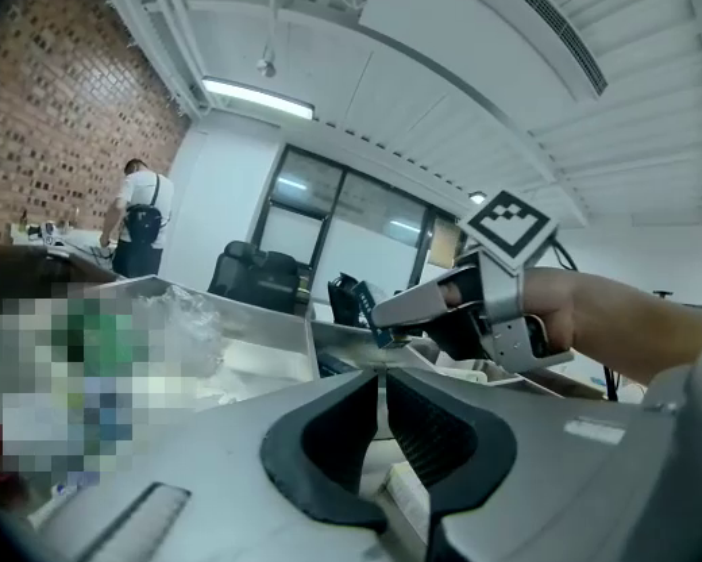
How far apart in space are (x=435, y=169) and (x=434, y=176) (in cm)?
15.9

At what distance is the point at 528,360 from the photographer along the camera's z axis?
0.404 ft

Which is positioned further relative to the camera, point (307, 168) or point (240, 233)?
point (307, 168)

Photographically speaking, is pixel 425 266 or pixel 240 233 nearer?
pixel 240 233

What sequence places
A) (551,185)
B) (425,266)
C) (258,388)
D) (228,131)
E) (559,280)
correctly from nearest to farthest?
(559,280), (258,388), (551,185), (228,131), (425,266)

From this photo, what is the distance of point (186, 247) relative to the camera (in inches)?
86.10

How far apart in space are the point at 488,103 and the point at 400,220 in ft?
6.84

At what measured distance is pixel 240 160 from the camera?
2.17 m

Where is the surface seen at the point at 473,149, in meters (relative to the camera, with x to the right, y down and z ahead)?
(1.363, -1.471, 1.763)

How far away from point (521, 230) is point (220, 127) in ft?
10.79

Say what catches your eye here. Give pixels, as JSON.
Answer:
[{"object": "brick wall", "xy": [31, 143]}, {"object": "person", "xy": [139, 220]}]

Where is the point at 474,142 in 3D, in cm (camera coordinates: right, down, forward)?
(131.2, -147.4, 164.8)

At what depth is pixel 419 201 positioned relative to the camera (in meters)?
3.06

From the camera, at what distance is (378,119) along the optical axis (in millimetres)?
1849

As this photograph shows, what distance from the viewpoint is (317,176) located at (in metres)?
2.70

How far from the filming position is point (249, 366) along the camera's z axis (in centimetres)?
31.7

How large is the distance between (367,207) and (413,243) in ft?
3.14

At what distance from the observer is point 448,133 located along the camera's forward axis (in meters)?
1.67
